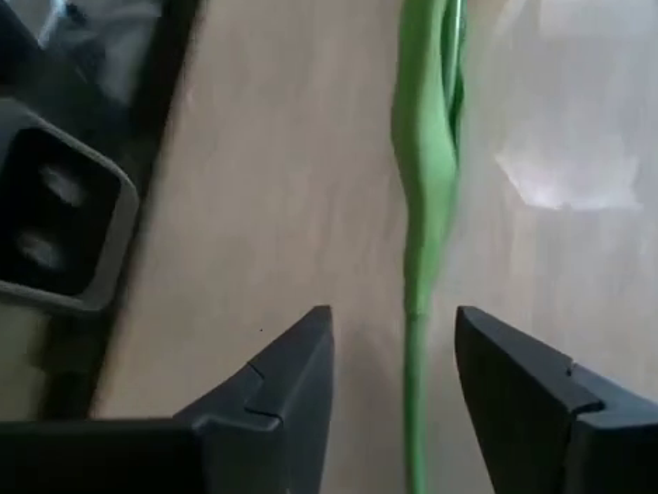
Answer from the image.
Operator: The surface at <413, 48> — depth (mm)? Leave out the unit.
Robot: 127
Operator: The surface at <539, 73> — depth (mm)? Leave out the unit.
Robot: 134
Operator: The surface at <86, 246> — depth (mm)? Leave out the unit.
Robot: 137
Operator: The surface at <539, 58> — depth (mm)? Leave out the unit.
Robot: 135
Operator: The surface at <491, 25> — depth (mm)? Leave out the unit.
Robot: 143
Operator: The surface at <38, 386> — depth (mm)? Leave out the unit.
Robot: 138
